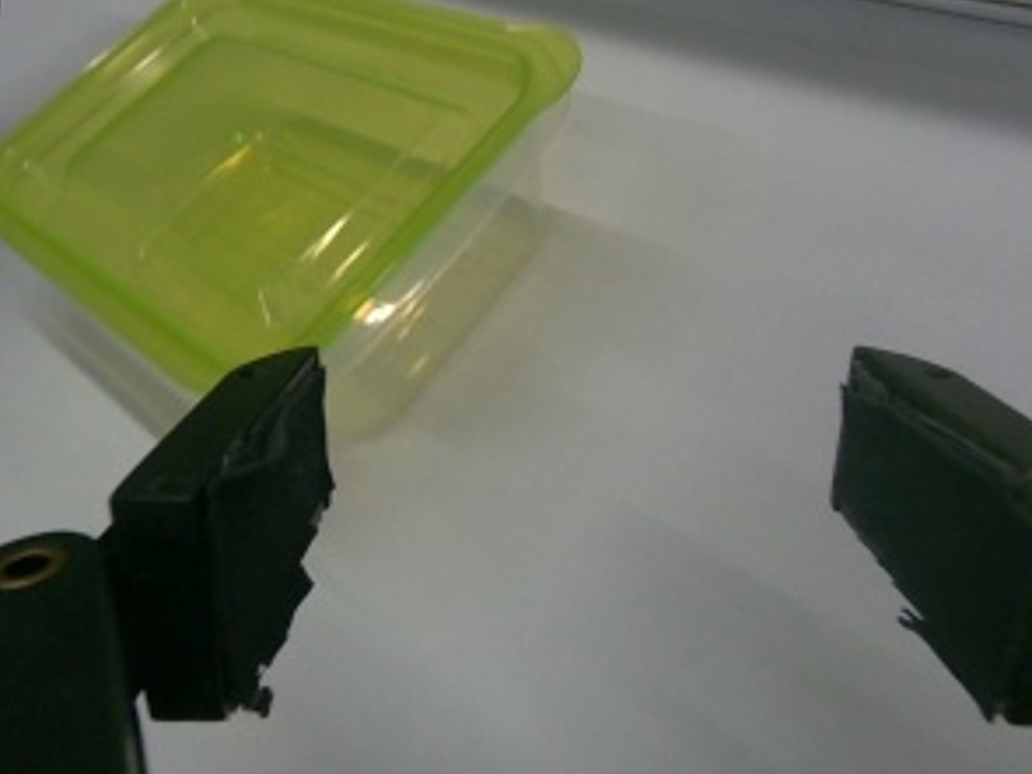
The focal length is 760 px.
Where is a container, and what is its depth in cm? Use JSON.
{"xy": [264, 187], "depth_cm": 22.7}
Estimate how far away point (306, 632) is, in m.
0.17
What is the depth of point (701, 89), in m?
0.23
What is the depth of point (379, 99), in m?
0.20
